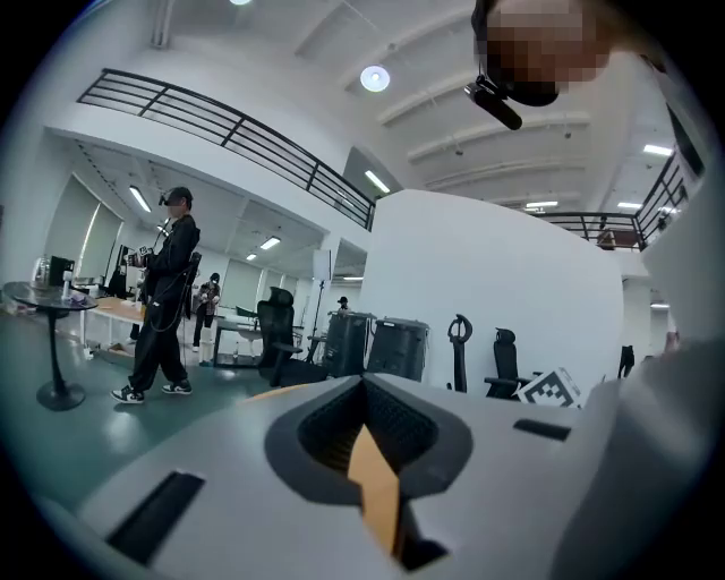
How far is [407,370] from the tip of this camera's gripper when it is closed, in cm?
191.2

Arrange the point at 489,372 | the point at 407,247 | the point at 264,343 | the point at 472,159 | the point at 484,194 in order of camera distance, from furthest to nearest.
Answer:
1. the point at 484,194
2. the point at 472,159
3. the point at 407,247
4. the point at 489,372
5. the point at 264,343

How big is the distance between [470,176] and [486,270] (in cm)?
508.0

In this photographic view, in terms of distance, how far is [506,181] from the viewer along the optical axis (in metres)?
4.557

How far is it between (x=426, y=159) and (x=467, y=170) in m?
1.510

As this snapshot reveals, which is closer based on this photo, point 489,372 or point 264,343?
point 264,343

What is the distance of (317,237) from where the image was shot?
3733mm

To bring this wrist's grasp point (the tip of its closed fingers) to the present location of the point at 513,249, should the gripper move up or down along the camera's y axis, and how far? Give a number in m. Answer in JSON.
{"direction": "up", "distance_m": 0.611}

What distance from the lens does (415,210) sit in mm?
3069

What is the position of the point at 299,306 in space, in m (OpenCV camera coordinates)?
(-2.533, 0.630, 6.566)

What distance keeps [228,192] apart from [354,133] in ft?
10.810

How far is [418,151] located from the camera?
175.69 inches

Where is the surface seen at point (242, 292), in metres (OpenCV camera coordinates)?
(-4.122, 0.074, 5.173)

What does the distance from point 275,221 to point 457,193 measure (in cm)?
675.5

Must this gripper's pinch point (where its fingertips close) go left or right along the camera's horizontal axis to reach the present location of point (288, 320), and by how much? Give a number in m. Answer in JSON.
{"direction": "left", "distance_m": 0.789}

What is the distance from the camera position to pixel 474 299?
208.2cm

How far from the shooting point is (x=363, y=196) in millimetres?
3653

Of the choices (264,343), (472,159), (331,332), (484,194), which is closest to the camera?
(264,343)

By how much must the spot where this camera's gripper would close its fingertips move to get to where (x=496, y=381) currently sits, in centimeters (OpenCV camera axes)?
(101.2, 64.0, 91.1)

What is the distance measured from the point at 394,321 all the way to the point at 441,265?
4.064ft

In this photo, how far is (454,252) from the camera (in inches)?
94.20

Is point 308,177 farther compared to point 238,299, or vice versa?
point 238,299

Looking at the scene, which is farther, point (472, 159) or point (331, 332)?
point (472, 159)

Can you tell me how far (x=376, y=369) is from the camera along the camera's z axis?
1.927 meters

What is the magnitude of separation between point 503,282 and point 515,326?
0.591 m

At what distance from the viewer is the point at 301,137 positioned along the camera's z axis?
99.34 inches

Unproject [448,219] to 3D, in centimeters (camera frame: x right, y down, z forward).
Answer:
(142.3, -120.2, 257.8)
